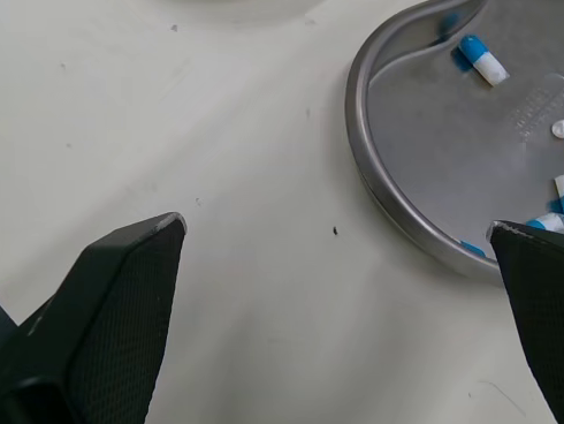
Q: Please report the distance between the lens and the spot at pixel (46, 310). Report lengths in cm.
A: About 6.3 cm
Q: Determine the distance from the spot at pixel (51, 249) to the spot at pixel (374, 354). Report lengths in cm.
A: About 10.6 cm
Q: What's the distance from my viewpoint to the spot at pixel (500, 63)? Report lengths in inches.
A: About 6.7 in
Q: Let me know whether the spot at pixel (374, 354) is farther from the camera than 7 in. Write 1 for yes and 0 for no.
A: 0
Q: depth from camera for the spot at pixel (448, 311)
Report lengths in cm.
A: About 14.7 cm
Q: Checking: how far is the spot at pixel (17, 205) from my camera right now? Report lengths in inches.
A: About 5.7 in
